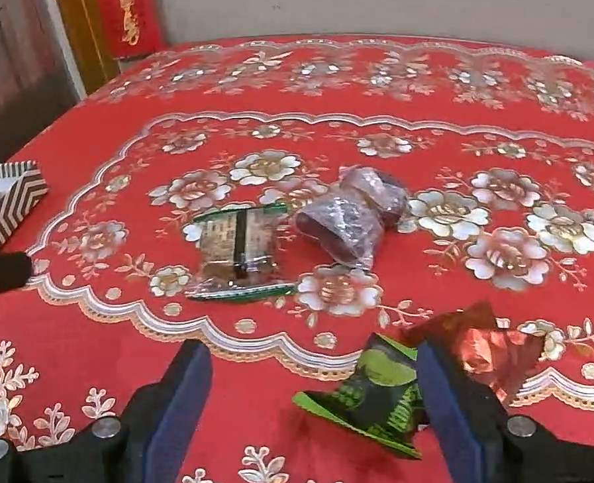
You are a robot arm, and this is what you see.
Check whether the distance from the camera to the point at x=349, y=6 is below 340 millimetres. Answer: no
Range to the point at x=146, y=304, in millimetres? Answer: The depth is 254 millimetres.
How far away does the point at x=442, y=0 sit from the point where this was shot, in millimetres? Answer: About 537 millimetres from the camera.
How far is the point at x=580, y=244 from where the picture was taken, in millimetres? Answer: Somewhere near 236 millimetres.
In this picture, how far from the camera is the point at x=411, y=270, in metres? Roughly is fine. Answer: I'd estimate 0.25 metres.
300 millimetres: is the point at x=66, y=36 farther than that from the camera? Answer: yes
